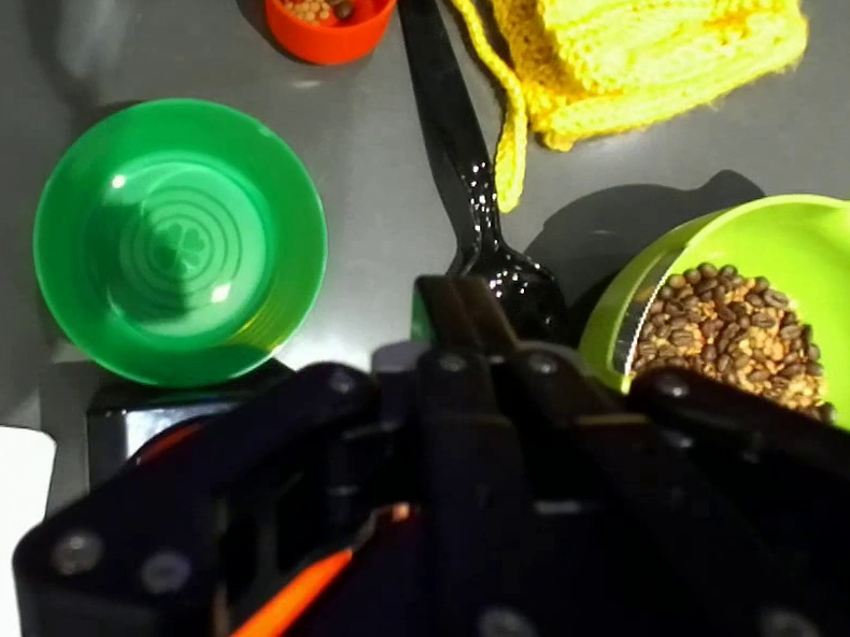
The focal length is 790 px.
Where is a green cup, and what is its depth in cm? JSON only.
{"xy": [180, 239], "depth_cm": 36.8}
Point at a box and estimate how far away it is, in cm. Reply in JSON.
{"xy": [109, 438], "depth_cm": 28.9}
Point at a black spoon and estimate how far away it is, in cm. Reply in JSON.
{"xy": [447, 100], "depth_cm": 39.4}
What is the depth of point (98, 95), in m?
0.369
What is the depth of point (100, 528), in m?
0.089
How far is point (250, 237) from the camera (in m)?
0.376
